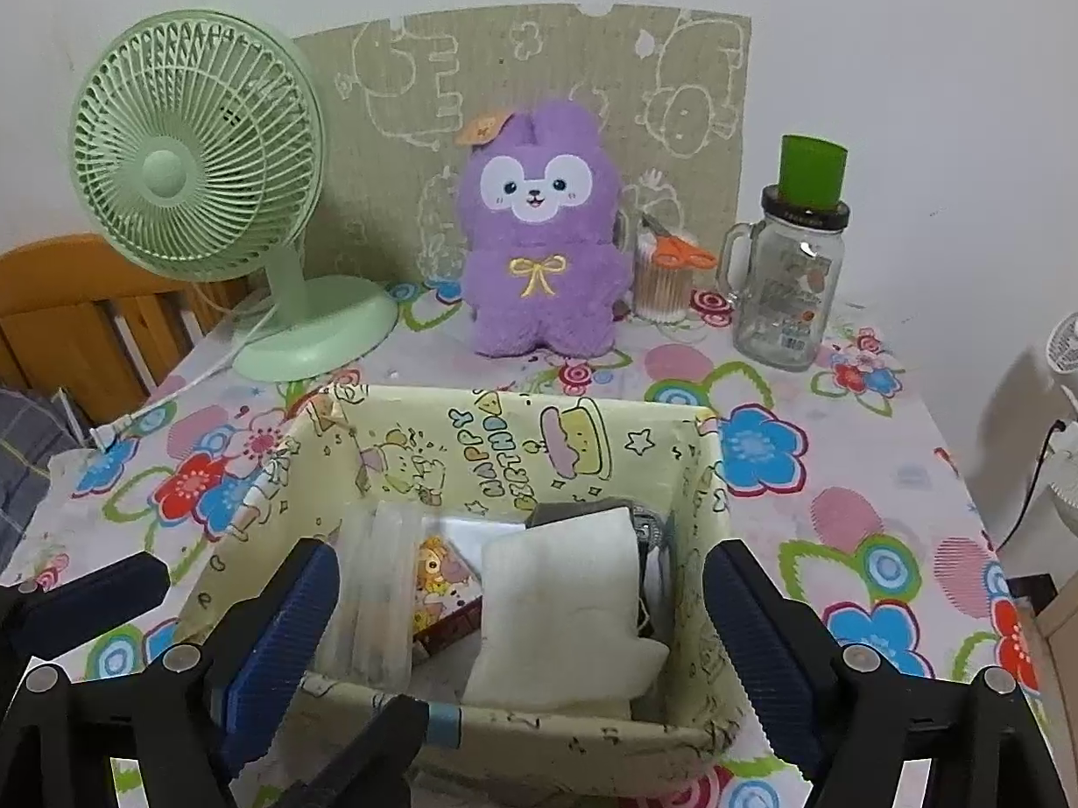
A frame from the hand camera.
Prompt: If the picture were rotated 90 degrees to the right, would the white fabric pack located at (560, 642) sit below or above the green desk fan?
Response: Below.

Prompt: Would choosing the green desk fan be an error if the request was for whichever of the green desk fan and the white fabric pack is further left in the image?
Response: No.

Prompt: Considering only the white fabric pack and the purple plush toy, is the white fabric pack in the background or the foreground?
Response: The foreground.

